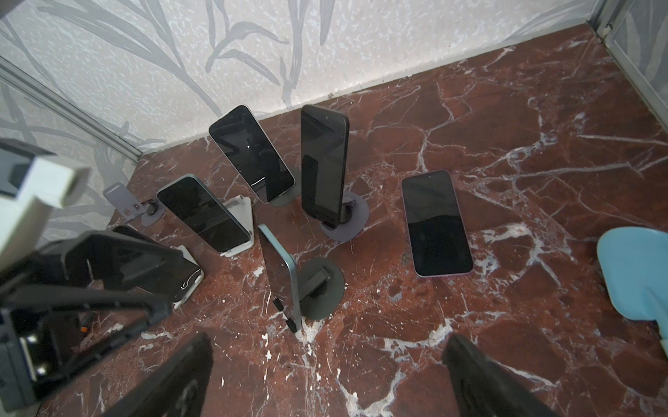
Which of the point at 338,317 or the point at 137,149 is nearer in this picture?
the point at 338,317

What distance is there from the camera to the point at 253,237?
0.441m

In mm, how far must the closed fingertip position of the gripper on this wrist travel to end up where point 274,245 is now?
156

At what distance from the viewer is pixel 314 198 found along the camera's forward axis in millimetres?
337

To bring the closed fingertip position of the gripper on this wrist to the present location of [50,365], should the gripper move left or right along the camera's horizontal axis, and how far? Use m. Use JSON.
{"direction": "left", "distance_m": 0.174}

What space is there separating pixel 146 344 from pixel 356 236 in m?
0.433

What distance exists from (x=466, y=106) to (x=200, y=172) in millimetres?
602

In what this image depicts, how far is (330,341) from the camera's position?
32.1cm

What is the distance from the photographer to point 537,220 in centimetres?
29.4

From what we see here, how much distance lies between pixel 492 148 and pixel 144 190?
0.831 metres

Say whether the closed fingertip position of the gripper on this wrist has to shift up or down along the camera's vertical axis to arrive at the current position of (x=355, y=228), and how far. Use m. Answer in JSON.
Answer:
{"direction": "up", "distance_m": 0.023}

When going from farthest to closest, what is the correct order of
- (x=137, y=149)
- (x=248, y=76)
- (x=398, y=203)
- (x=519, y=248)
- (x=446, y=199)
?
(x=137, y=149) → (x=248, y=76) → (x=398, y=203) → (x=446, y=199) → (x=519, y=248)

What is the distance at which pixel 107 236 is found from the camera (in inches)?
9.24

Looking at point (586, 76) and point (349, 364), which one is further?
point (586, 76)

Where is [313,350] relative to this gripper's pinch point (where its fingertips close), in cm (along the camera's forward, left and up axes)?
(22.9, 1.9, -13.0)

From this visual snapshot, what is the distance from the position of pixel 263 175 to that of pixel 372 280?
0.237 m

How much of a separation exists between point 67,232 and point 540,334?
102.5 centimetres

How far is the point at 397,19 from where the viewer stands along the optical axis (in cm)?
44.0

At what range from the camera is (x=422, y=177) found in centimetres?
36.4

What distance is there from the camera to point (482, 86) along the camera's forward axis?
40.5 cm

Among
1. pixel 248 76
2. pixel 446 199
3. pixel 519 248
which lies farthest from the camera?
pixel 248 76

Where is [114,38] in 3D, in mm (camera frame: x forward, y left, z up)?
(502, 454, 346)

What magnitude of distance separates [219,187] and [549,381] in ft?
1.989

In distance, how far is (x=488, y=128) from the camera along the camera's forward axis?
1.209 ft

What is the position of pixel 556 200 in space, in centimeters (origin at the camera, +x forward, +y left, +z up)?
(29.6, -29.1, 1.2)

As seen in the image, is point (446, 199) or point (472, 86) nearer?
point (446, 199)

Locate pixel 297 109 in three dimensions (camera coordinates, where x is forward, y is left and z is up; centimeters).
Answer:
(56.5, 6.9, 22.6)
